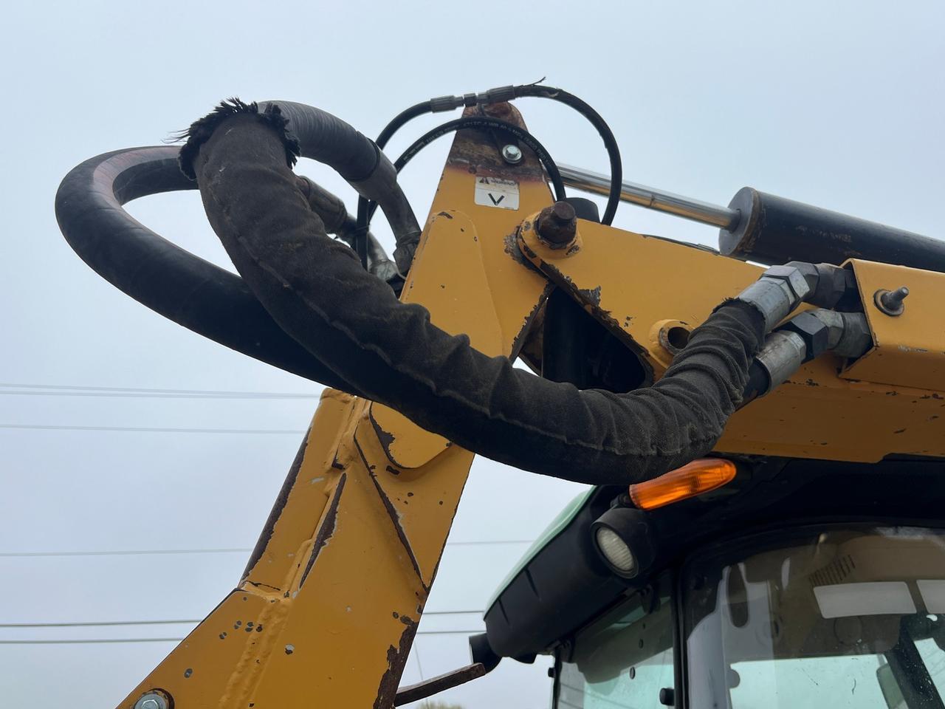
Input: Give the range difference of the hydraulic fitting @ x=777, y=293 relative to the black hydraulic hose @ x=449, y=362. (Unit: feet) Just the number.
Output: 1.0
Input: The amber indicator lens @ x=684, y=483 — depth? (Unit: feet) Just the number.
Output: 5.3
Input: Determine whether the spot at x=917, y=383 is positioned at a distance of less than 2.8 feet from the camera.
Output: nope
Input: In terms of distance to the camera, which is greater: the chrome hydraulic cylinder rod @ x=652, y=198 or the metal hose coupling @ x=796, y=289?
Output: chrome hydraulic cylinder rod
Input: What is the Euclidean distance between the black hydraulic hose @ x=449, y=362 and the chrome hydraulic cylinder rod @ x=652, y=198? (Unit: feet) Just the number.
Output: 2.8
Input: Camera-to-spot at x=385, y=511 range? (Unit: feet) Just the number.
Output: 4.6
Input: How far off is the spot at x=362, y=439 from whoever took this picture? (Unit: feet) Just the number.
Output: 4.7
